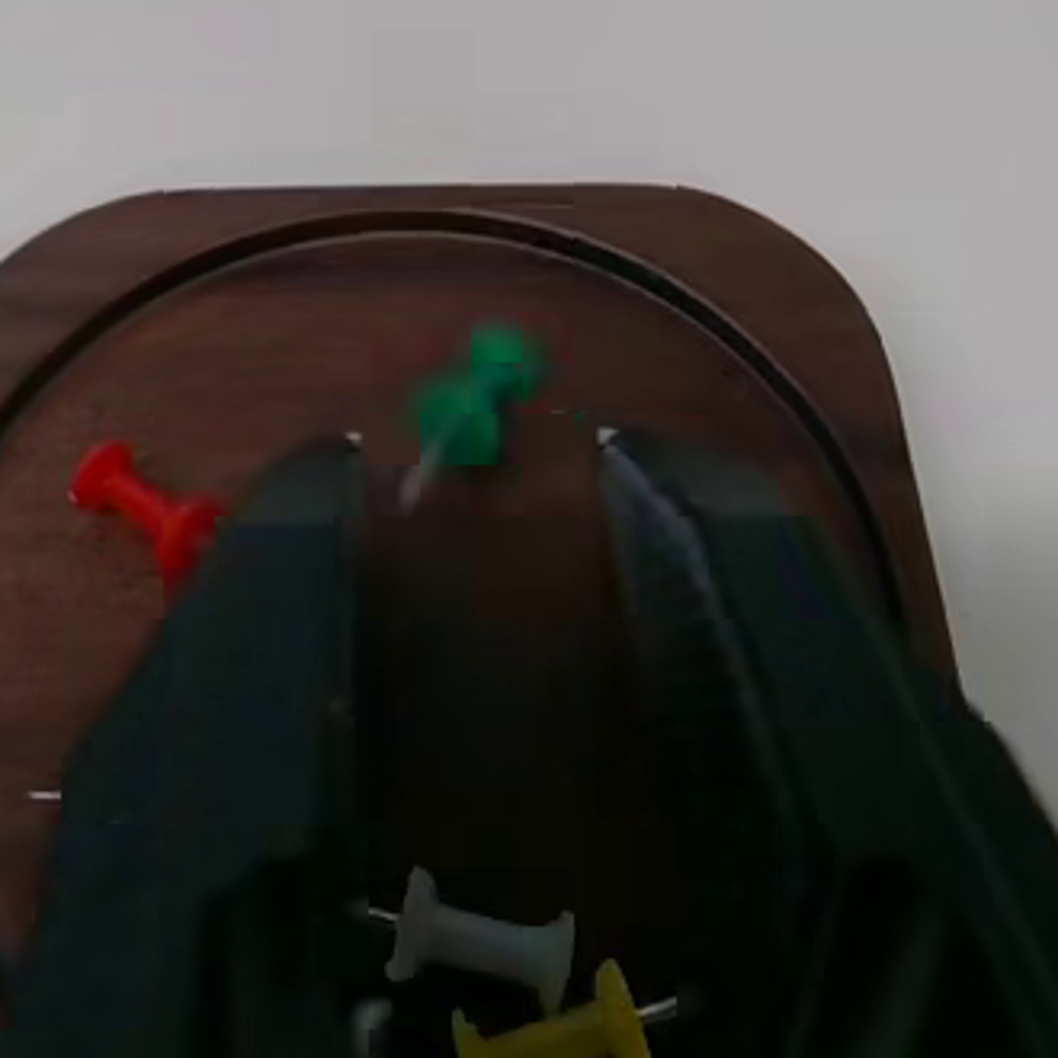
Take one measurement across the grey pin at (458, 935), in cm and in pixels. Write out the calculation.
Actual size ≈ 1.3 cm
Opposite edges: (394, 923), (571, 958)
Apparent size = √((571 - 394)² + (958 - 923)²) = 180 px
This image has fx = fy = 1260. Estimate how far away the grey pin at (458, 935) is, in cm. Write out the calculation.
Depth = focal length · actual size / apparent size = 1260 · 1.3 / 180 = 9.1 cm
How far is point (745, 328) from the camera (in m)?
0.12
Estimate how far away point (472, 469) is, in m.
0.12
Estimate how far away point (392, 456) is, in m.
0.12
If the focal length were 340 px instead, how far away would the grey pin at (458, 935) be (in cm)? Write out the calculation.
Depth = focal length · actual size / apparent size = 340 · 1.3 / 180 = 2.5 cm
